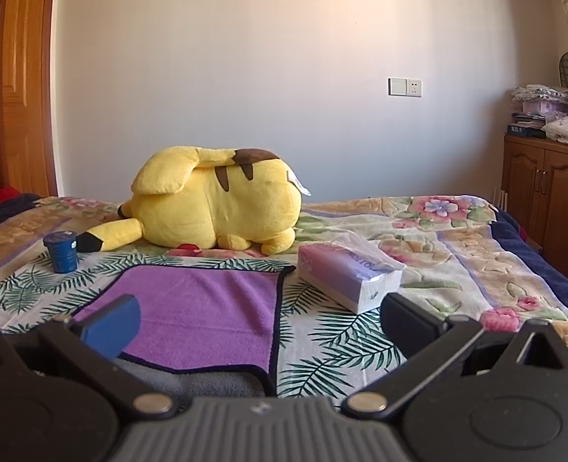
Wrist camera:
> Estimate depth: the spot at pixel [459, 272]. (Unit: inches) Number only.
25.0
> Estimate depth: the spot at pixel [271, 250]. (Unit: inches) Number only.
30.2
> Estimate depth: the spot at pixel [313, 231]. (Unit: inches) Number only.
34.1
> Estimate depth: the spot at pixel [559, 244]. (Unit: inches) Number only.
45.7
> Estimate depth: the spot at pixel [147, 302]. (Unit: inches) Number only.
19.4
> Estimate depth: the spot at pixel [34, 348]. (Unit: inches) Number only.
2.9
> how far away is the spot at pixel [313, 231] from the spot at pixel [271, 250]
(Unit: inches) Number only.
5.6
